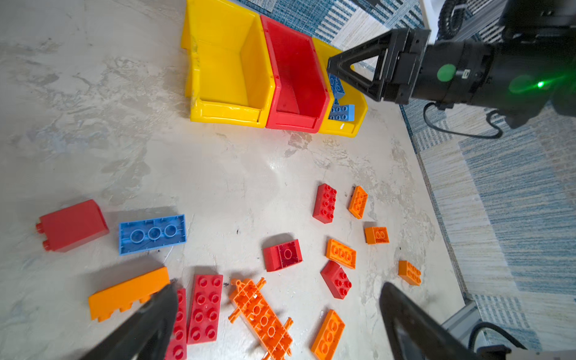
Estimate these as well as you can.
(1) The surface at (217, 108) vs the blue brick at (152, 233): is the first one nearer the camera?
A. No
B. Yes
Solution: A. No
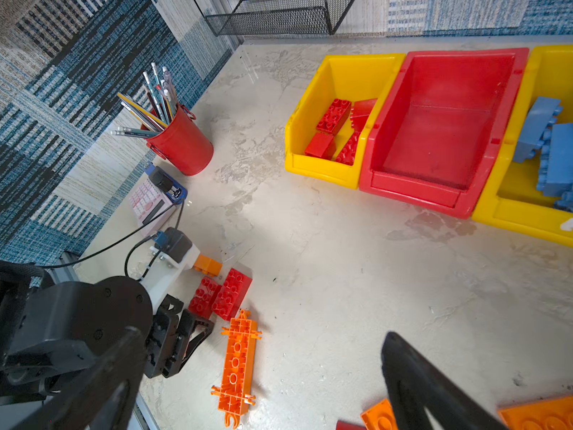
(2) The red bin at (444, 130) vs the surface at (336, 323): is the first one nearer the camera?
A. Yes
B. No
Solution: B. No
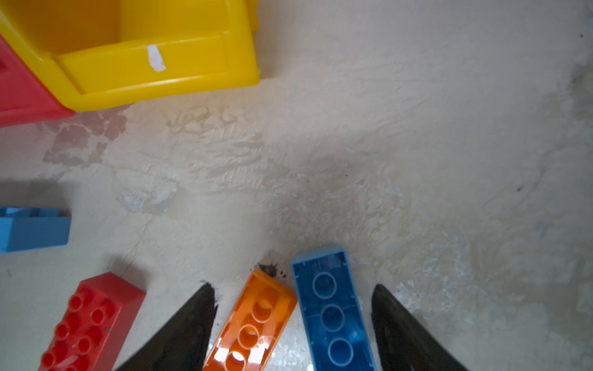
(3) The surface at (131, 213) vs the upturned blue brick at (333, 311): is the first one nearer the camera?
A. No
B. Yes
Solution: A. No
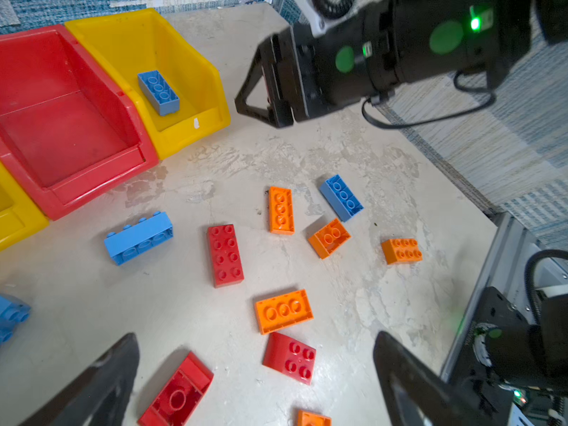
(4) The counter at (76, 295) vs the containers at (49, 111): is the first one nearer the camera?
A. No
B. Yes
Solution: B. Yes
